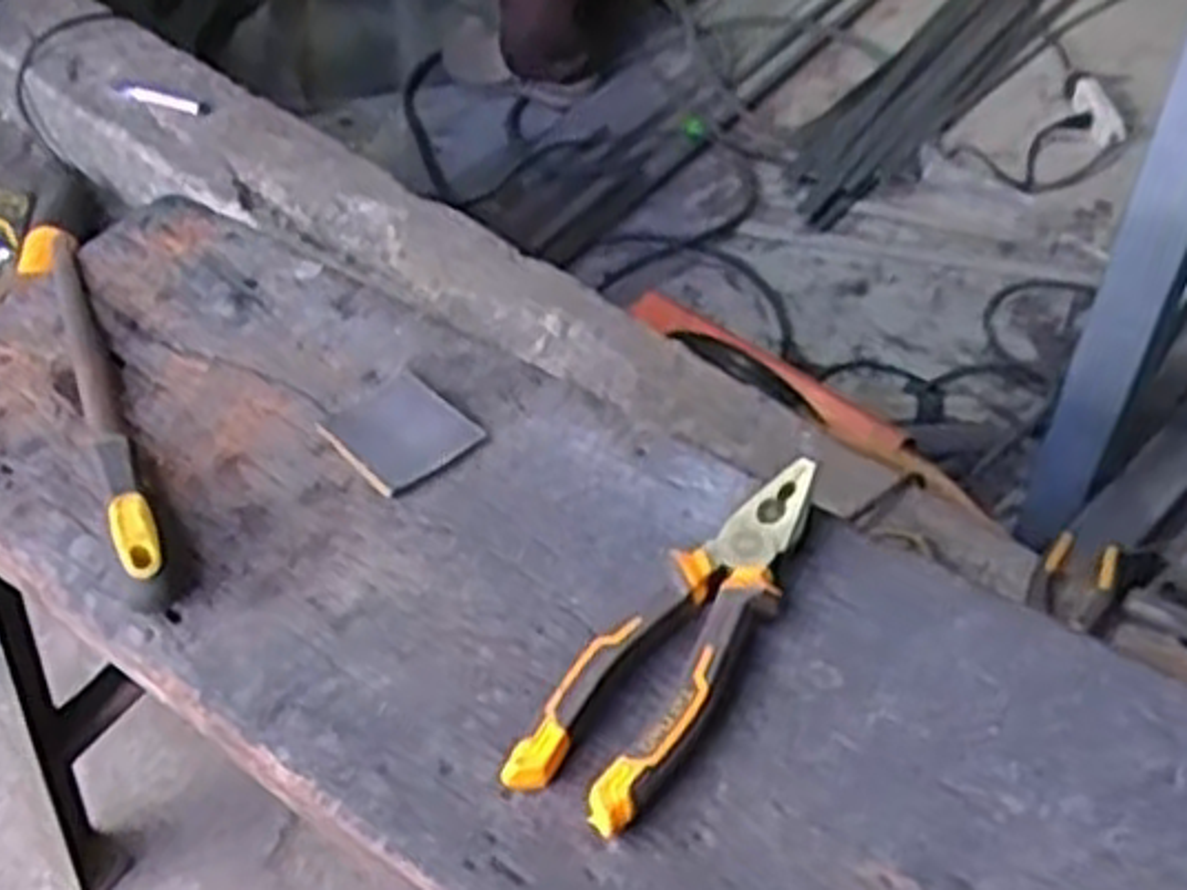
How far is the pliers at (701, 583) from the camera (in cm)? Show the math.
Edges: (818, 467), (586, 800)
Actual span across the view ~ 16.9 cm
Apparent span = sqrt((818 - 586)**2 + (800 - 467)**2) = 406 px
Focal length ~ 1350 px
Distance = focal length * actual span / apparent span = 1350 * 16.9 / 406 = 56.2 cm
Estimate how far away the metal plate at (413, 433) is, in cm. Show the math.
Edges: (316, 424), (487, 438)
Actual span across the view ~ 8.6 cm
Apparent span = sqrt((487 - 316)**2 + (438 - 424)**2) = 172 px
Distance = focal length * actual span / apparent span = 1350 * 8.6 / 172 = 67.5 cm
